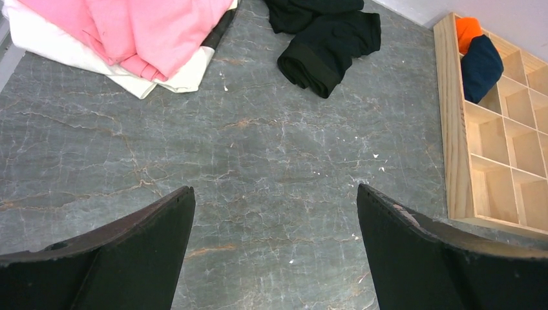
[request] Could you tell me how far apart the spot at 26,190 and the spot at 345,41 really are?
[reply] Estimated: 49 cm.
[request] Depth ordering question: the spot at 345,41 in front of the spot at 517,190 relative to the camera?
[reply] yes
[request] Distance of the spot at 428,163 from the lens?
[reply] Depth: 51 cm.
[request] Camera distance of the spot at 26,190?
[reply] 29 cm.
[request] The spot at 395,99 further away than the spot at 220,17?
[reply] yes
